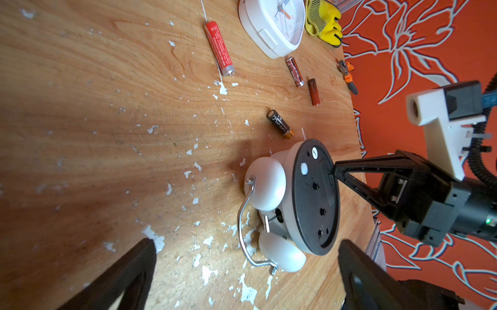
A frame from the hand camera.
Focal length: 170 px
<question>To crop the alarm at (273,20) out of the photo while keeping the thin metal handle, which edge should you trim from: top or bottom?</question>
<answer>top</answer>
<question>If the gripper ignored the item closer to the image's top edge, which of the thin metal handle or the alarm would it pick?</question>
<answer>the thin metal handle</answer>
